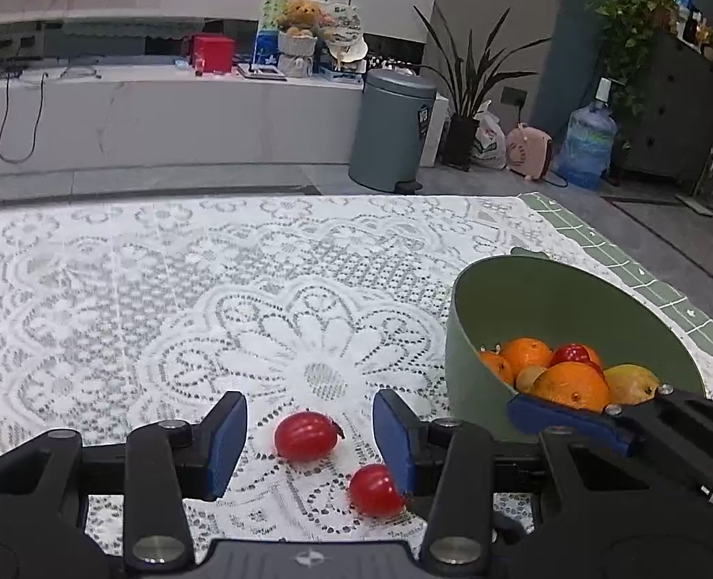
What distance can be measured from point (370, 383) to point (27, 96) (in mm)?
1513

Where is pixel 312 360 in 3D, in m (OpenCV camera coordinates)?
(-0.032, 0.051, 0.362)

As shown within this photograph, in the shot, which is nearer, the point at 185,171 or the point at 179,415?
the point at 179,415

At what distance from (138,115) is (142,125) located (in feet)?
0.130

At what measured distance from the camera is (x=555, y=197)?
7.193 feet

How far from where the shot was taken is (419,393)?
14.08 inches

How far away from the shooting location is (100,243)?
0.430 m

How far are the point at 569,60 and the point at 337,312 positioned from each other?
8.543ft

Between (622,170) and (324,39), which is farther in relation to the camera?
(622,170)

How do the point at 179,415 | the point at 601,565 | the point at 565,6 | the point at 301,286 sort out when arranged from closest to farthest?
the point at 601,565 < the point at 179,415 < the point at 301,286 < the point at 565,6

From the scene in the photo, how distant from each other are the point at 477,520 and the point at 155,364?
0.300 meters

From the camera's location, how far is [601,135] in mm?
2302

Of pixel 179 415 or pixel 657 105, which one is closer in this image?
pixel 179 415

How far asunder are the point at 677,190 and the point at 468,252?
3.413m

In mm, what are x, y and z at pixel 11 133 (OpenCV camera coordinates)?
(-1085, -500, 1286)

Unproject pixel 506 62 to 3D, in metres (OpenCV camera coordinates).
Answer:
(0.748, -1.089, 2.211)

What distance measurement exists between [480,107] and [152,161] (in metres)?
1.415

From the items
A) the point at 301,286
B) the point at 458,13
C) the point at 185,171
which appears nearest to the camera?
the point at 301,286

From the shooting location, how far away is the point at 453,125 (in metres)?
2.098

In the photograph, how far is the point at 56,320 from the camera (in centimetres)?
33.3

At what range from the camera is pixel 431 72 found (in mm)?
2103

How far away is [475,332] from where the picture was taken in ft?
1.268

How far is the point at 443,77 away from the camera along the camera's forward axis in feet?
6.654
